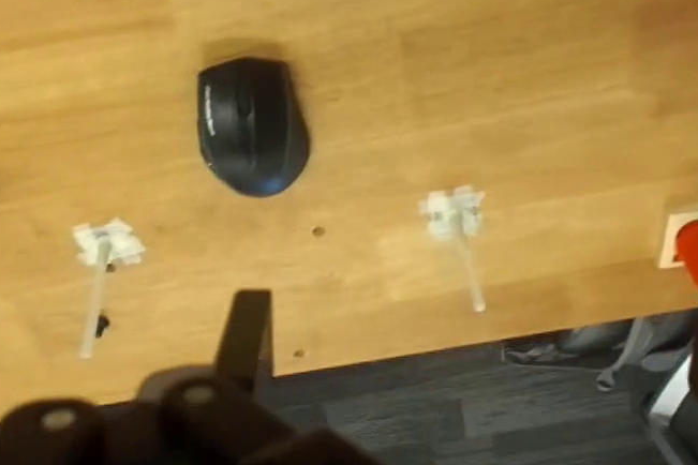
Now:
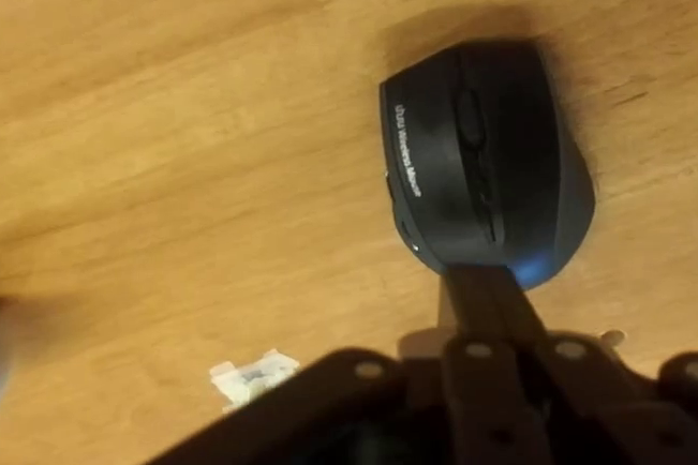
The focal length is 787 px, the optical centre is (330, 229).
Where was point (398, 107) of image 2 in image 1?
[207, 86]
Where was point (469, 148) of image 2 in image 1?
[242, 114]
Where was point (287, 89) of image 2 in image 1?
[146, 66]
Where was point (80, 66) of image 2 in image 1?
[24, 34]
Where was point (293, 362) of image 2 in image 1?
[128, 227]
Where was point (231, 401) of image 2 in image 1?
[83, 250]
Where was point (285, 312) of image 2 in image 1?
[127, 195]
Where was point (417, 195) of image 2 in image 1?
[212, 135]
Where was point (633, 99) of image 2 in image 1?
[332, 100]
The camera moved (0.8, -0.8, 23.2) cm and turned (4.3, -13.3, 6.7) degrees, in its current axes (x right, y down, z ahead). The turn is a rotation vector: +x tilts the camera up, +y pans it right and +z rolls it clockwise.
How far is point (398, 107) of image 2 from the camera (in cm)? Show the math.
Match in image 1: (207, 86)
Lens distortion: small
Without the rotation = (207, 86) rotated by (-4.3, 13.3, -6.7) degrees = (379, 152)
Parallax in y = 152 − 107 = 45 px
Pixels from centre = 152 − 229 = -77 px
Depth = (focal length × move down − pixels from centre × move ahead) / parallax = (787 × (-0.8) − (-77) × 23.2) / 45 = (-629.6 − (-1786.4)) / 45 = 1156.8 / 45 = 25.7 cm
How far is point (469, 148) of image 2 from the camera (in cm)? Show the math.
Match in image 1: (242, 114)
Lens distortion: small
Without the rotation = (242, 114) rotated by (-4.3, 13.3, -6.7) degrees = (416, 174)
Parallax in x = 416 − 469 = -53 px
Pixels from centre = 416 − 330 = 86 px
Depth = (focal length × move right − pixels from centre × move ahead) / parallax = (787 × 0.8 − 86 × 23.2) / (-53) = (629.6 − 1995.2) / (-53) = -1365.6 / (-53) = 25.8 cm
